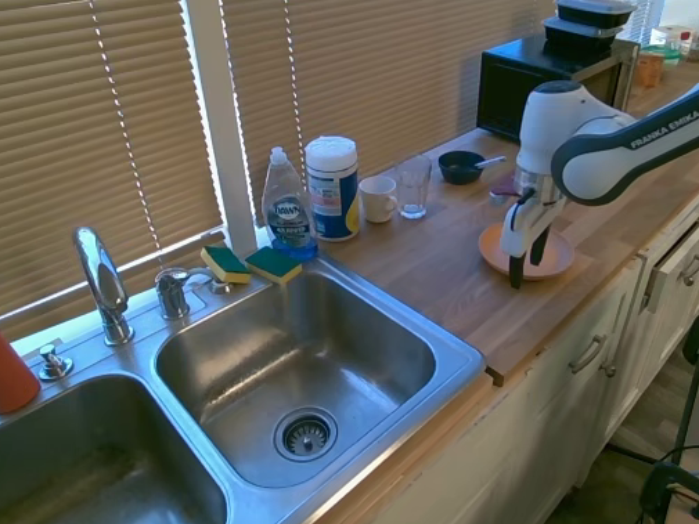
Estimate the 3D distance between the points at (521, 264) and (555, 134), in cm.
23.0
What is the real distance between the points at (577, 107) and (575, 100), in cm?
1.1
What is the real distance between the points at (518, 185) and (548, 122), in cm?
12.2
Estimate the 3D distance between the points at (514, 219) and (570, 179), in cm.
13.0
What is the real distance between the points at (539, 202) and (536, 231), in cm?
5.5
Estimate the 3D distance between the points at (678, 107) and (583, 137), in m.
0.118
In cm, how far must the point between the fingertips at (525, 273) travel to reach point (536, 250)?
4.8
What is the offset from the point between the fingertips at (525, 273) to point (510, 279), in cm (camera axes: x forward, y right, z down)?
-3.5, -3.6, 0.8
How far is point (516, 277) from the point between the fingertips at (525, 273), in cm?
5.7
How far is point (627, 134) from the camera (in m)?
0.693
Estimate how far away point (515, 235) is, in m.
0.855
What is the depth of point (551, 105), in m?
0.800
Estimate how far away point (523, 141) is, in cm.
85.0
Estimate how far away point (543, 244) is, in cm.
99.4
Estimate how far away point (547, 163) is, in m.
0.842
